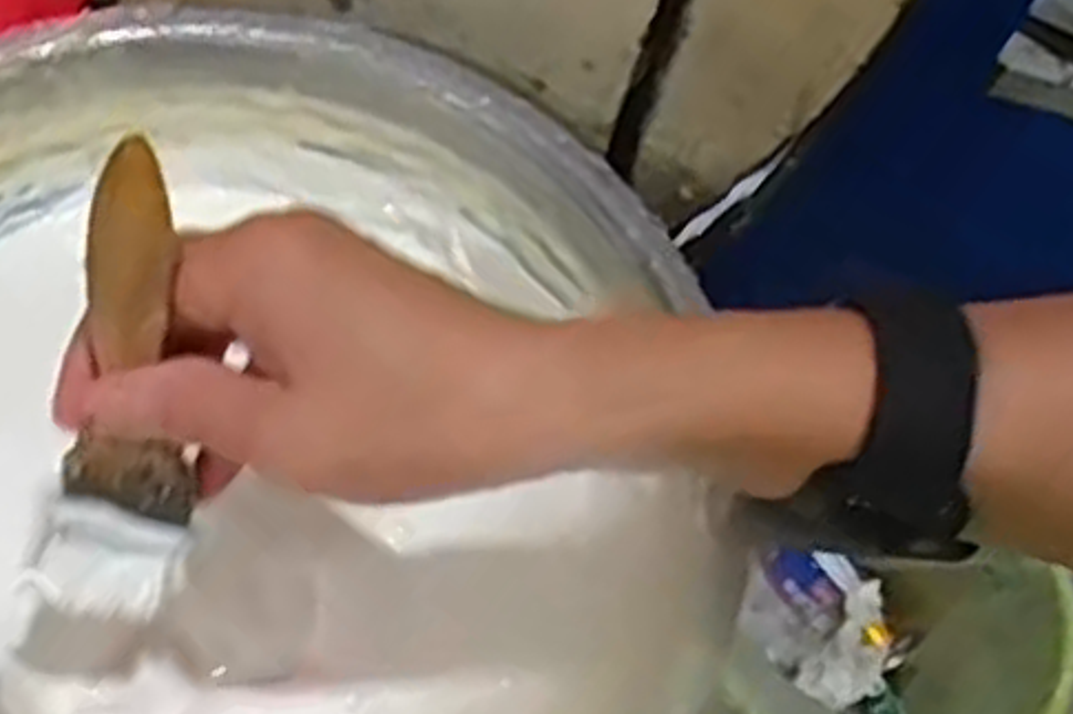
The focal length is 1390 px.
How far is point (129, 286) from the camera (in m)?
0.341
